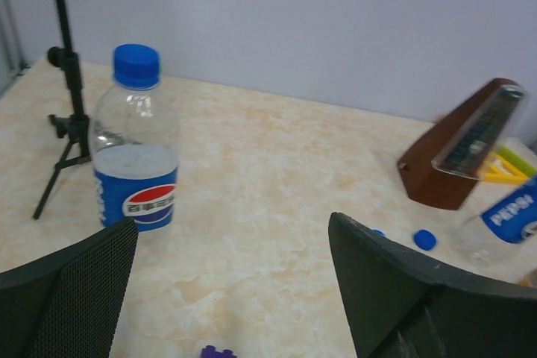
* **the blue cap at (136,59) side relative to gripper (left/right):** Left
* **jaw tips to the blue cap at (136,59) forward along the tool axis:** 106 mm
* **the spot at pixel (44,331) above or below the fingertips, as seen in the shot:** Below
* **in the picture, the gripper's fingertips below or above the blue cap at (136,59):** Below
